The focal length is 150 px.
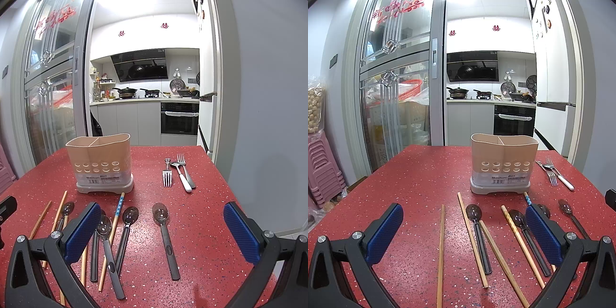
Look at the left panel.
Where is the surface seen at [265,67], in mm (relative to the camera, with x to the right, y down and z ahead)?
(389, -322, 336)

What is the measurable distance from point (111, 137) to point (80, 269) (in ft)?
0.999

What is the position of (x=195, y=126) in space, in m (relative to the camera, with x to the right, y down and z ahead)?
(0.555, -0.375, 1.899)

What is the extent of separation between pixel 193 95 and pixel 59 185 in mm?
1954

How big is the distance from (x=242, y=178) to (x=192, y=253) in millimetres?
448

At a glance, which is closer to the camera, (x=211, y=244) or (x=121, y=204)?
(x=211, y=244)

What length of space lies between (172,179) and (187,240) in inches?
8.03

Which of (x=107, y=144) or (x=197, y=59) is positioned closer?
(x=107, y=144)

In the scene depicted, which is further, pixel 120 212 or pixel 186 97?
pixel 186 97

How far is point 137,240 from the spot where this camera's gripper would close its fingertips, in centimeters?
13.7

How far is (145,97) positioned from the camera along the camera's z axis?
2.138 m

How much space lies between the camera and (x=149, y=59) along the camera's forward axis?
6.549ft

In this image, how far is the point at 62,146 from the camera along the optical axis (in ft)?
2.744

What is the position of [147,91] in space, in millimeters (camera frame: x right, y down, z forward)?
(-108, -954, 2097)

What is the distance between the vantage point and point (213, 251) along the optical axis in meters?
0.179

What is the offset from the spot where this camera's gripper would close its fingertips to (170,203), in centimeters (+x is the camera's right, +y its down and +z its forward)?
(2.7, 6.4, 17.5)

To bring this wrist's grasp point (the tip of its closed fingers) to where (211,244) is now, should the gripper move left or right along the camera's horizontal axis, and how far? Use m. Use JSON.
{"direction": "right", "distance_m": 0.085}

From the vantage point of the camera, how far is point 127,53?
186.1cm

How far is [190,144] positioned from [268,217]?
1.547 m

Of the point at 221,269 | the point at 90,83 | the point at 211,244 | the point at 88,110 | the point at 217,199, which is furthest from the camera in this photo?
the point at 90,83

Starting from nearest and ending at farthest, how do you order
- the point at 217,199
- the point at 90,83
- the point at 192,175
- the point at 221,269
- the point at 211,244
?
the point at 221,269
the point at 211,244
the point at 217,199
the point at 192,175
the point at 90,83

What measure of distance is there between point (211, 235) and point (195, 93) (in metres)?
1.981

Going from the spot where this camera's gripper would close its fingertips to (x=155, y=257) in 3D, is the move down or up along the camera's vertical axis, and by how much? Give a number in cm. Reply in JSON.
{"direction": "down", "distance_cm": 11.3}

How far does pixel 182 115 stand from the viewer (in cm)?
185.3

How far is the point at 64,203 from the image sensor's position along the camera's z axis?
294mm

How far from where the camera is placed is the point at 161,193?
33.9 centimetres

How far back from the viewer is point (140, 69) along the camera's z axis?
7.160ft
